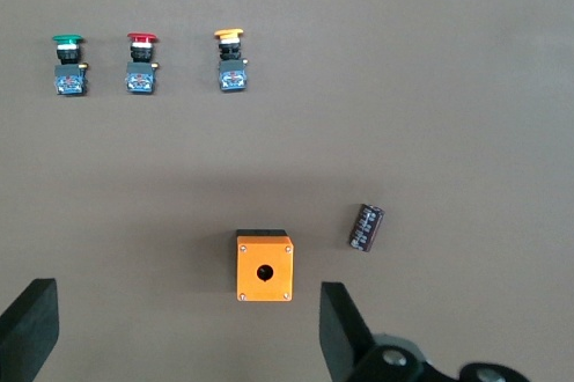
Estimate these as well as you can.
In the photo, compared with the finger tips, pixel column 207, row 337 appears lower.
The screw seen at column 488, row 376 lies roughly 0.10 metres from the fingertips.
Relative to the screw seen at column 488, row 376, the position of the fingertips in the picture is higher.
